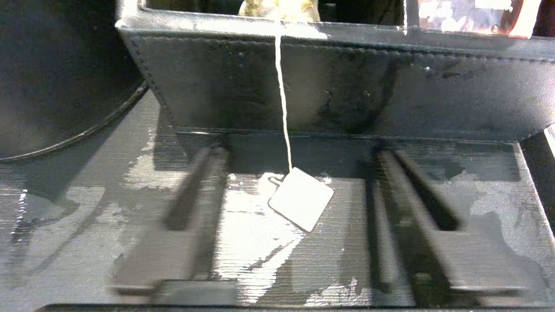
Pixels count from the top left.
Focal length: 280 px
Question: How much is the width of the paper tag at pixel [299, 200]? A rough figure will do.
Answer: approximately 2 cm

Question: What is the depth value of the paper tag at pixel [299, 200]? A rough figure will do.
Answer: approximately 12 cm

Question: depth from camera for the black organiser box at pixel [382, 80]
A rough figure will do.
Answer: approximately 9 cm

